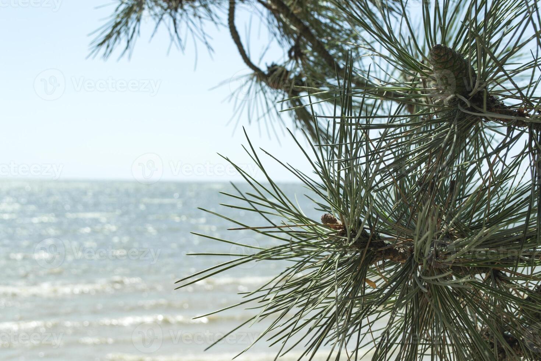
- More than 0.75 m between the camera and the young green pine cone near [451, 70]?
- no
